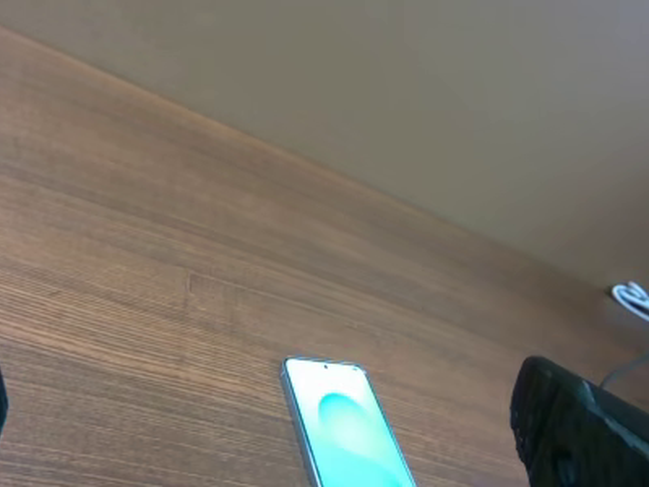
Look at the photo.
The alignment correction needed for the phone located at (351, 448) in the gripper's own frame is 5.1 centimeters to the right and 20.3 centimeters down.
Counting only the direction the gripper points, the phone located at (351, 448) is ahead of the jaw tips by 14.6 centimeters.
